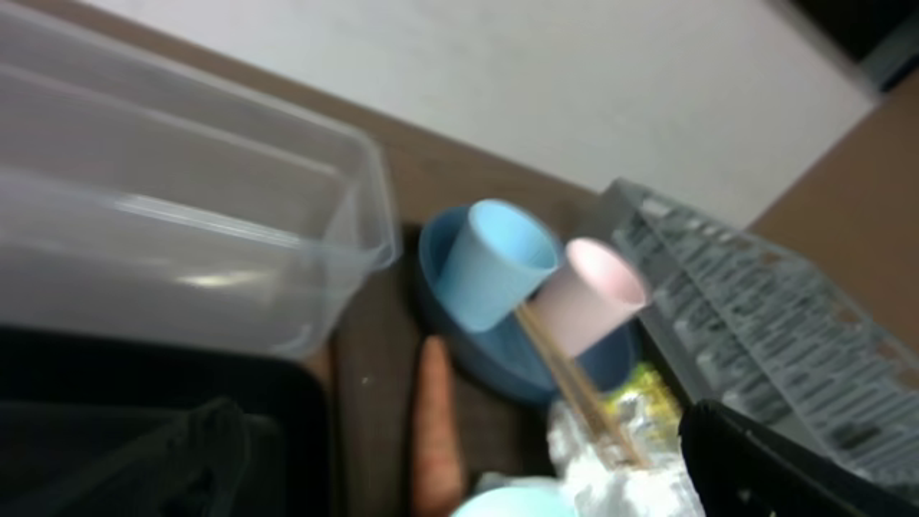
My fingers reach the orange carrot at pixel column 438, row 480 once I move 1 cm left, 13 cm down and 9 cm forward.
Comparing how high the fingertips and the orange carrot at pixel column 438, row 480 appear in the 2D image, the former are higher.
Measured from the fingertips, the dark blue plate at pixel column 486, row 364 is 21 cm away.
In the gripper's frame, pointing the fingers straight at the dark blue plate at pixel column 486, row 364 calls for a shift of 2 cm right and 12 cm down.
